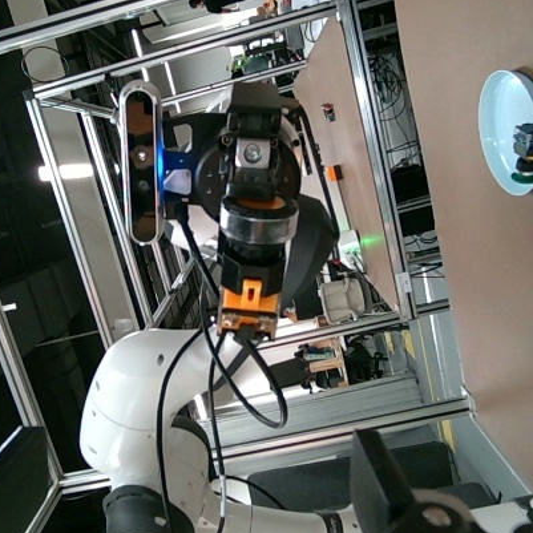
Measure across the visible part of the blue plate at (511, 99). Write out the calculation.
Physical size ≈ 17.5 cm
Edge pixels: (515, 72), (515, 194)
Apparent size = 194 − 72 = 122 px
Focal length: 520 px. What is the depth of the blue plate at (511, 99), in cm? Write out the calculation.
Depth = focal length × physical size ÷ apparent size = 520 × 17.5 ÷ 122 = 74.6 cm
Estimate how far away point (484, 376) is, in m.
1.17
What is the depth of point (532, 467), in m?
1.01
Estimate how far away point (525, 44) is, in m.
0.68
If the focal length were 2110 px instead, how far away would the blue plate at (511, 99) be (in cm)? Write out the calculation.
Depth = focal length × physical size ÷ apparent size = 2110 × 17.5 ÷ 122 = 302.7 cm
